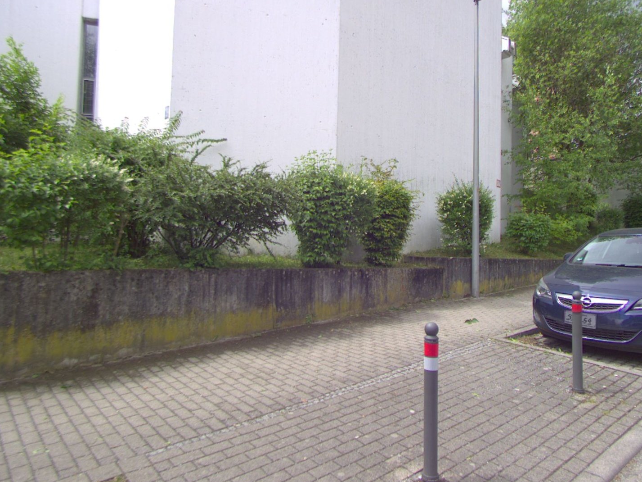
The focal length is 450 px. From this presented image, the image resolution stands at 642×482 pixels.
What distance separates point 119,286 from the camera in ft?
15.9

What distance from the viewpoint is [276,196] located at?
5793 millimetres

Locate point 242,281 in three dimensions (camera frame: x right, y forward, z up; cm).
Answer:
(-102, 586, -50)

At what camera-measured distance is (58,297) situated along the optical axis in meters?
4.46

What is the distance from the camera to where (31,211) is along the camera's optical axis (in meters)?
4.17

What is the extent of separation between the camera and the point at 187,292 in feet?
17.6

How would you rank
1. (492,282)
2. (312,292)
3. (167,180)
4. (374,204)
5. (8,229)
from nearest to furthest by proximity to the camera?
(8,229)
(167,180)
(312,292)
(374,204)
(492,282)

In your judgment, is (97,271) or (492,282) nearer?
(97,271)

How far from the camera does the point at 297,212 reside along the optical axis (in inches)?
247

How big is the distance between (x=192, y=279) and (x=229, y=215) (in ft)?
2.83

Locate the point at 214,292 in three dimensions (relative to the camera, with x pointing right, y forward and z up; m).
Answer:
(-1.32, 5.58, -0.61)

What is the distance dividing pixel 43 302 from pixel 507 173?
1556cm

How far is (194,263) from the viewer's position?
5.53 m

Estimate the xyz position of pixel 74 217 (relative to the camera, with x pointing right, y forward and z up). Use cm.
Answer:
(-252, 462, 24)

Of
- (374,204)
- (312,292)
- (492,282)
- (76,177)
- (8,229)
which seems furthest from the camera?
(492,282)

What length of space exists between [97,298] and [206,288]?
1.22 metres

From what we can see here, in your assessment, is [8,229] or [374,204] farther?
[374,204]

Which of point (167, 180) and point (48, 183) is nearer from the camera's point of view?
point (48, 183)

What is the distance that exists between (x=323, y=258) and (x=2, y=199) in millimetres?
4032

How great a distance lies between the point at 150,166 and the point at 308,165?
311 cm

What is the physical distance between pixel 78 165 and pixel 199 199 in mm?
1271

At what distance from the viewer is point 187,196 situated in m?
5.32

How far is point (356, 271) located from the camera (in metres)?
7.21
